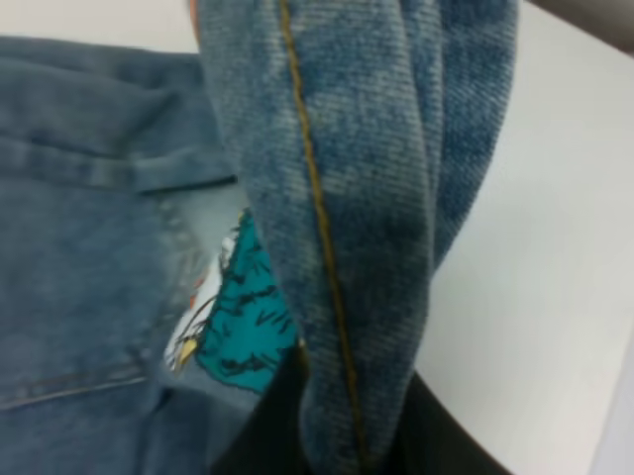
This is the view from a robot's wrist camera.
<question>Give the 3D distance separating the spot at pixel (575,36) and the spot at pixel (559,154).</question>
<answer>approximately 7.2 centimeters</answer>
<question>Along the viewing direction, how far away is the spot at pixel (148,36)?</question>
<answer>approximately 26.6 centimeters</answer>
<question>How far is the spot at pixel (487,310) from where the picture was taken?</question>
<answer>approximately 37.8 centimeters</answer>
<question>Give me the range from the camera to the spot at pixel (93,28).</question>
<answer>approximately 25.6 centimeters</answer>
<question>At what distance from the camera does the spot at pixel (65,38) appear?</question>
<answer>approximately 25.3 centimeters</answer>
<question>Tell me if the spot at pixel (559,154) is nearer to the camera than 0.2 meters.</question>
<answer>no</answer>
